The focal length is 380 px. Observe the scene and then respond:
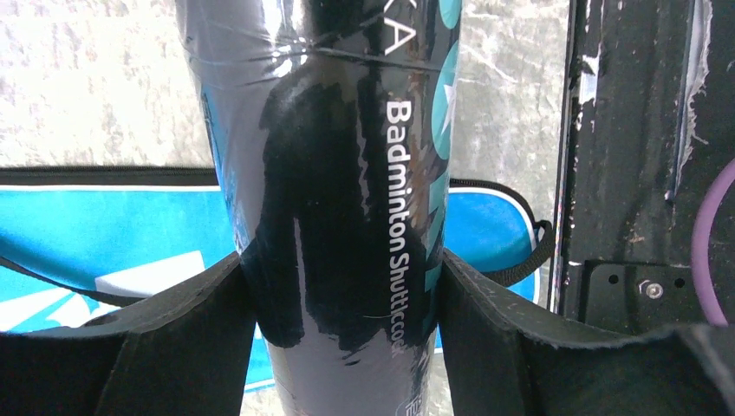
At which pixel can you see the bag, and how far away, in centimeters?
(104, 235), 26.2 centimeters

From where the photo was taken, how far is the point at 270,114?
0.076 meters

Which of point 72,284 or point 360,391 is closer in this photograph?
point 360,391

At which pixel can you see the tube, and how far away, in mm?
[347, 173], 81 mm

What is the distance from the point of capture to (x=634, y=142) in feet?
0.782

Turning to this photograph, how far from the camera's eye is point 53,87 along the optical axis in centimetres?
26.9

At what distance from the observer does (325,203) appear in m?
0.084

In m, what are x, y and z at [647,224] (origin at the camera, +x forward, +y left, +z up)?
(0.241, -0.183, -0.010)

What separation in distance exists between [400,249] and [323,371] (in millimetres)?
47

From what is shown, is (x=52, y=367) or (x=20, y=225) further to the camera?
(x=20, y=225)

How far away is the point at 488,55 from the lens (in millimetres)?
243

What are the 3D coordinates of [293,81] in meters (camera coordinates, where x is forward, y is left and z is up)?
(0.072, 0.014, 0.025)

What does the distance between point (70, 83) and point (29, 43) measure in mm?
41

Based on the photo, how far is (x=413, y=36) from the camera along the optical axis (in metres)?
0.072

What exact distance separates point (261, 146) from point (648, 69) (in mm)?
265

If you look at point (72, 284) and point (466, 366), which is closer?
point (466, 366)

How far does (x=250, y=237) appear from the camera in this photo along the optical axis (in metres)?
0.096

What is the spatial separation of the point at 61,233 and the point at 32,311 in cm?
6.5

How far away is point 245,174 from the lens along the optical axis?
0.086m
